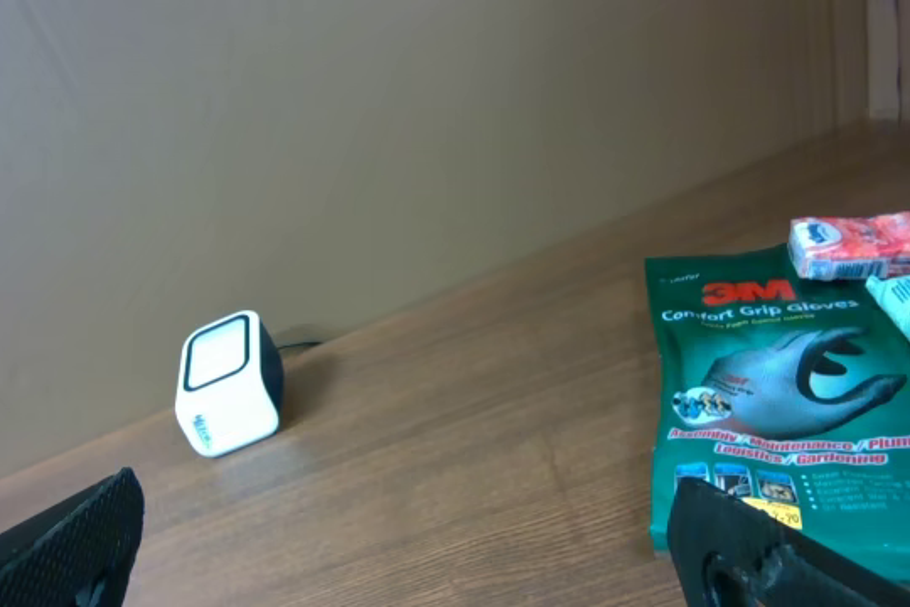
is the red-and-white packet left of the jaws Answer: no
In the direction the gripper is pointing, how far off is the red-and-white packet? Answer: Something like 275 millimeters.
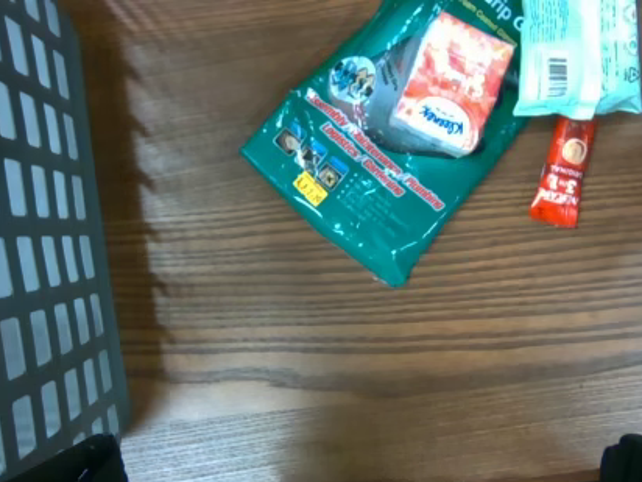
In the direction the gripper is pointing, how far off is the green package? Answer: Something like 262 millimeters.
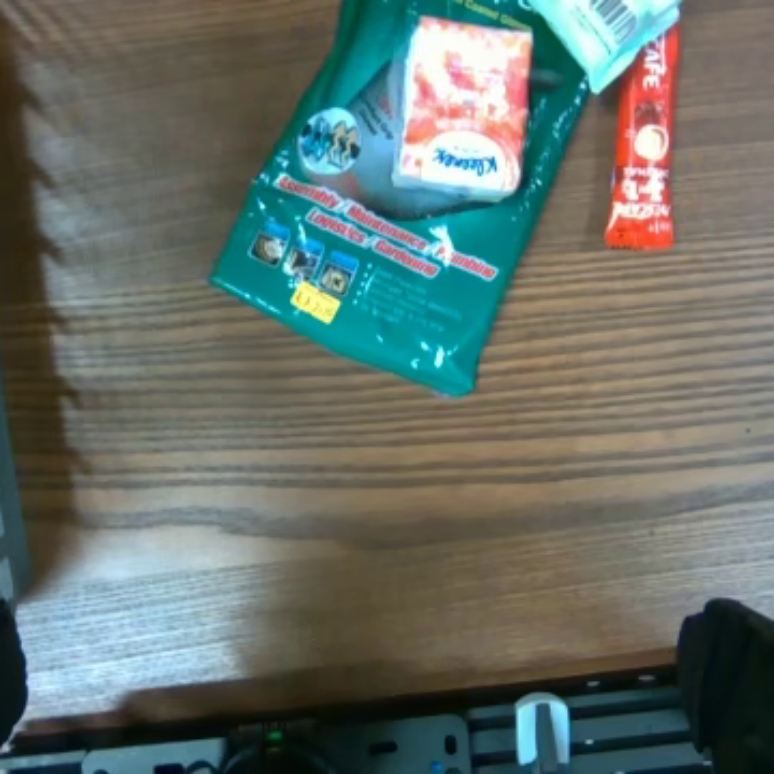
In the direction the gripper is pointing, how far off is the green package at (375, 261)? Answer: Something like 255 millimeters.
